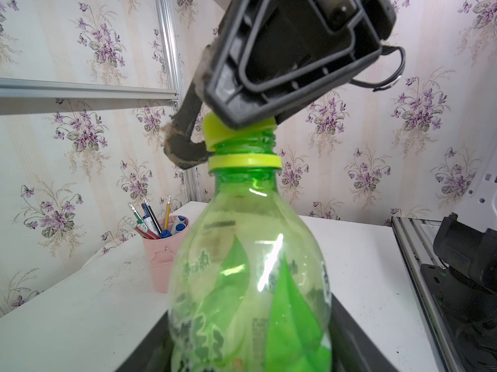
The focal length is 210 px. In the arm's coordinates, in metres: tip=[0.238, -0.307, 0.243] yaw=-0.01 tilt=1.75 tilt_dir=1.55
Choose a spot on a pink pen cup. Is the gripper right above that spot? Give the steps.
Pink pen cup: at (164, 251)
Going straight down, the gripper lands at: (256, 301)
Offset right in the picture ≈ -0.180 m
Offset up in the picture ≈ 0.260 m
Picture right, in the arm's axes = (cos(yaw), sin(yaw)) = (cos(-0.01), sin(-0.01)) = (1.000, -0.010)
Picture up, in the arm's axes = (-sin(yaw), cos(yaw)) = (0.010, 1.000)
Move = offset right × picture right + offset up × picture up = -0.180 × (1.000, -0.010) + 0.260 × (0.010, 1.000) = (-0.177, 0.262) m
Goal = tip + move = (0.238, -0.307) + (-0.177, 0.262) = (0.061, -0.045) m
Length of the move = √((-0.177)² + 0.262²) = 0.316 m
Lined up (within 0.02 m)? 0.316 ≥ 0.02, so no
